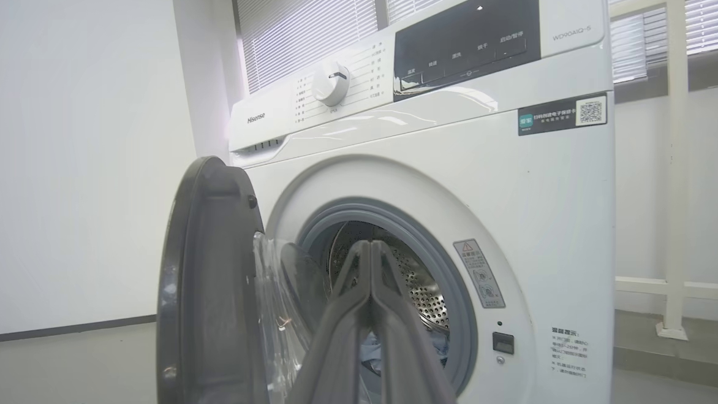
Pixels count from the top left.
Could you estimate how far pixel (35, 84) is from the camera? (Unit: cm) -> ~122.4 cm.
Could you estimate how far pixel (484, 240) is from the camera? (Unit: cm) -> ~31.6 cm.
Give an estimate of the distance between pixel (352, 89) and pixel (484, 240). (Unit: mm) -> ~271 mm.
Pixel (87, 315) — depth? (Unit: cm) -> ~129.7 cm.
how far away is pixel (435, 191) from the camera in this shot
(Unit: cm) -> ~34.8 cm.
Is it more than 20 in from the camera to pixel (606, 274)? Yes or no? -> No.
